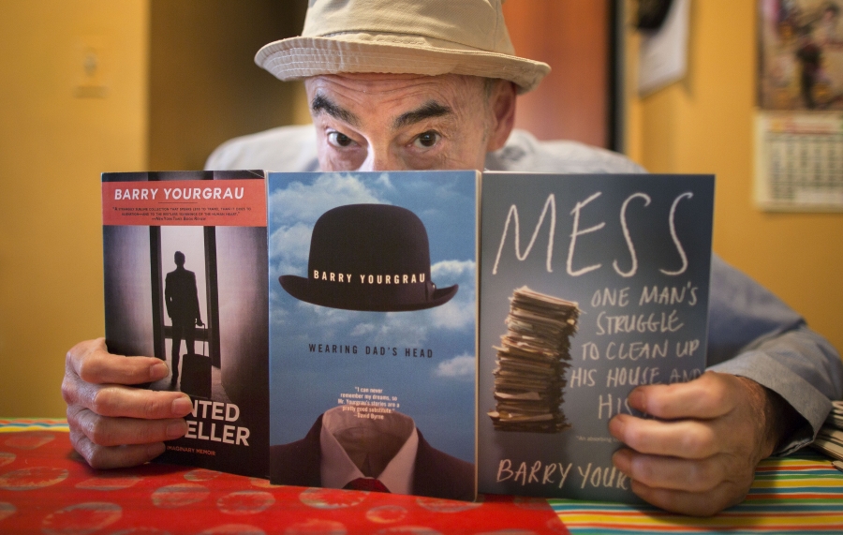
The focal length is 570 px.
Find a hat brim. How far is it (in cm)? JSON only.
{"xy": [392, 60], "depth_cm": 47.6}
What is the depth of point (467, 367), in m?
0.357
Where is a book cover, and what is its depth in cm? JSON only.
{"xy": [375, 332], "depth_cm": 36.7}
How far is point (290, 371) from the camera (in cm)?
38.1
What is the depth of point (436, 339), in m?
0.358
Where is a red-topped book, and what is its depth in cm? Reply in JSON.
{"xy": [195, 303], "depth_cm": 39.9}
